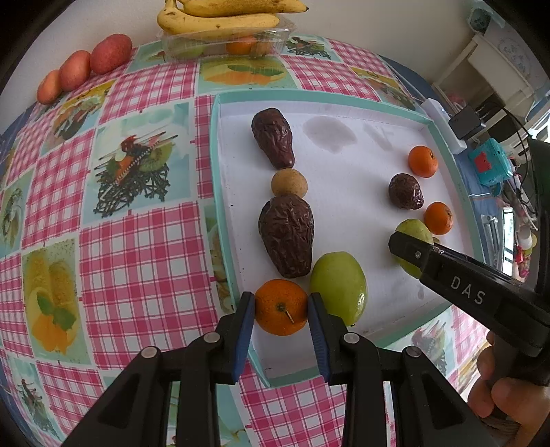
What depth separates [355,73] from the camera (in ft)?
0.832

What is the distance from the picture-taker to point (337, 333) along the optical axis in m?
0.081

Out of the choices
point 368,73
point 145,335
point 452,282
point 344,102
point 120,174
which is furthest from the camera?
point 368,73

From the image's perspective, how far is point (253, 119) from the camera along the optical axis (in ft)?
0.498

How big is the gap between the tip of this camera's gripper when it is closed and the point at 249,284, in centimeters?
2.7

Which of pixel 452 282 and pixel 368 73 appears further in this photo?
pixel 368 73

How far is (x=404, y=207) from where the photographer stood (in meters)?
0.175

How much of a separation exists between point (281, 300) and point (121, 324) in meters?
0.128

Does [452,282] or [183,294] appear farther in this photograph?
[183,294]

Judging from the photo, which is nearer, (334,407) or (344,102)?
(334,407)

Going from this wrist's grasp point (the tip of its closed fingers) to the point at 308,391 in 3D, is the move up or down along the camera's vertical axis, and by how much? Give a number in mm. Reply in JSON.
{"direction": "down", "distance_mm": 85}

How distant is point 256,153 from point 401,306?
193 millimetres

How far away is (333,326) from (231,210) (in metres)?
0.111

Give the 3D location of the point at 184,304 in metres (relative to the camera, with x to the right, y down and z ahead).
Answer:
(-0.069, 0.045, 0.138)

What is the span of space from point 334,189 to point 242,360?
0.153 metres

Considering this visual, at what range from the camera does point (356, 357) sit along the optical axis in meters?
0.064

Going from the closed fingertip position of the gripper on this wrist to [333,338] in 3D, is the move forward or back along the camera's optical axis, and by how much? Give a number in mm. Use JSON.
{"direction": "back", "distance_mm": 53}

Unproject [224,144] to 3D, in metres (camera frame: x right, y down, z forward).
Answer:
(-0.047, -0.086, 0.168)

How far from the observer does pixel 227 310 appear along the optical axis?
0.144 m

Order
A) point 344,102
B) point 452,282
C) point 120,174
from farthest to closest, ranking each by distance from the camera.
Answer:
1. point 344,102
2. point 120,174
3. point 452,282

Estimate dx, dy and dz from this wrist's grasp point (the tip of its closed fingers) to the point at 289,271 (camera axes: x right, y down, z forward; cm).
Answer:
(0.8, -1.5, 0.9)

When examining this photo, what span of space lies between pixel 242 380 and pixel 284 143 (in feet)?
0.609

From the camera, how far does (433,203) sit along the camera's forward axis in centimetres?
18.1

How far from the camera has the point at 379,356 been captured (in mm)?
68

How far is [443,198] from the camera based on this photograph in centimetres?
21.4

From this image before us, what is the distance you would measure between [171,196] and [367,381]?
0.569ft

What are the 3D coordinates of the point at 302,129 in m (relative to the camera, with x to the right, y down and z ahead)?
(0.024, -0.111, 0.187)
